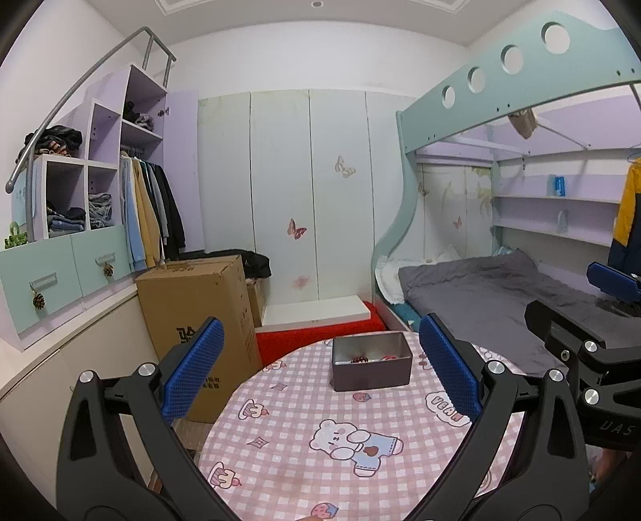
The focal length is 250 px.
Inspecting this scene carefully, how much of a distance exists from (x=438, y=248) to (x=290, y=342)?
1.23 m

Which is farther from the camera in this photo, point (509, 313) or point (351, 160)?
point (351, 160)

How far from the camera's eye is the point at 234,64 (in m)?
1.35

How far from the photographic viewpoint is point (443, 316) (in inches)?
39.52

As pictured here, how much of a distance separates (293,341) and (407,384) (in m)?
1.00

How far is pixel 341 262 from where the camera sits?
164.7 centimetres

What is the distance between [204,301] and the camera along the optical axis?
85.9 cm

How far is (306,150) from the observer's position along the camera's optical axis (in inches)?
59.22

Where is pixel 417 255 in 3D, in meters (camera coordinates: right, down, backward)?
(0.680, 0.065, -1.693)

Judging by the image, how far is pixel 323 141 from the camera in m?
1.51

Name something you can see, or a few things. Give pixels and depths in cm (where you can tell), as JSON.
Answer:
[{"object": "dark grey open tin", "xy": [370, 367], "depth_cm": 38.1}, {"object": "pink checked cloth", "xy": [320, 432], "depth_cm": 29.8}, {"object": "grey mattress", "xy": [480, 296], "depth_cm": 108.5}, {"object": "tall cardboard box", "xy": [196, 316], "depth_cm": 86.7}, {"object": "red mat", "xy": [313, 336]}]

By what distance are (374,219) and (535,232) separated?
125.4 cm

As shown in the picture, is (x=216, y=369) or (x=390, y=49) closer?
(x=216, y=369)

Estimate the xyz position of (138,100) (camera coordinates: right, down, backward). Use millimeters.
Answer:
(-1265, -1003, -1122)

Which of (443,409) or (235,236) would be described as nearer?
(443,409)

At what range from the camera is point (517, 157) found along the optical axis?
1372mm

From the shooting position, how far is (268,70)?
1395mm

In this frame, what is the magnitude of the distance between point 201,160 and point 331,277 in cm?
117.2
